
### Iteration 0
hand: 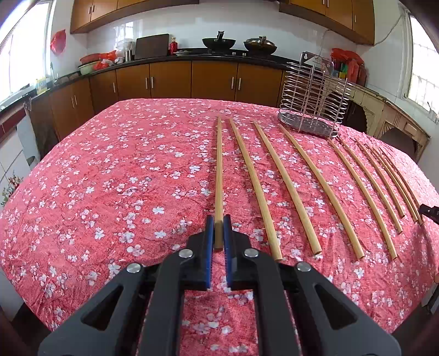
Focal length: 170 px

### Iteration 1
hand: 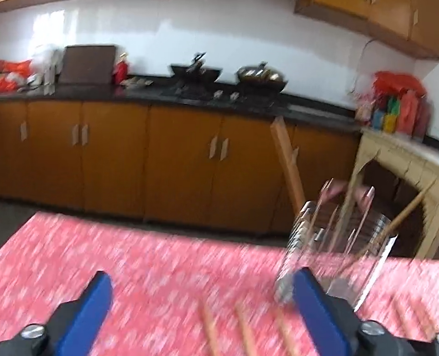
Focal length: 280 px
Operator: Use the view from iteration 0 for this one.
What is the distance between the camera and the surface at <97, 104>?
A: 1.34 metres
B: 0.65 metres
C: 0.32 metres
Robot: A: 1.34 metres
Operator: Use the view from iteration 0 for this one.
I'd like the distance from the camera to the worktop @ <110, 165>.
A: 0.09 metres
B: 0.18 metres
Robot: B: 0.18 metres
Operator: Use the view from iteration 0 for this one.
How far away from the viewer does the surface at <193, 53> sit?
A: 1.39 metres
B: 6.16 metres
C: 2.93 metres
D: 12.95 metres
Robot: A: 1.39 metres
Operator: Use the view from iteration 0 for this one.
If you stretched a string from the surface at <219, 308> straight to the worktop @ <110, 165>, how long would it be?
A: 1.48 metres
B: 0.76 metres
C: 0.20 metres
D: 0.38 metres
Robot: C: 0.20 metres
